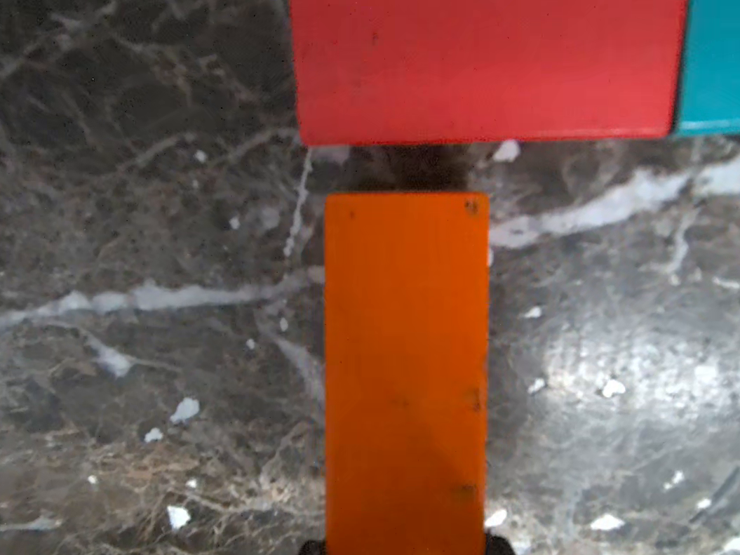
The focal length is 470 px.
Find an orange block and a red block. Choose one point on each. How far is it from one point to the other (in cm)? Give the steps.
Orange block: at (408, 278), depth ≈ 8.0 cm
Red block: at (506, 27), depth ≈ 7.2 cm
Gap across the image ≈ 3.9 cm
Depth gap = 8.0 - 7.2 = 0.8 cm
Total distance = sqrt(gap across the image^2 + depth gap^2) = sqrt(3.9^2 + 0.8^2) = 4.0 cm
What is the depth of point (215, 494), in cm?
12.1
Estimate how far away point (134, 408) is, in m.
0.12
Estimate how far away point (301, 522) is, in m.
0.12
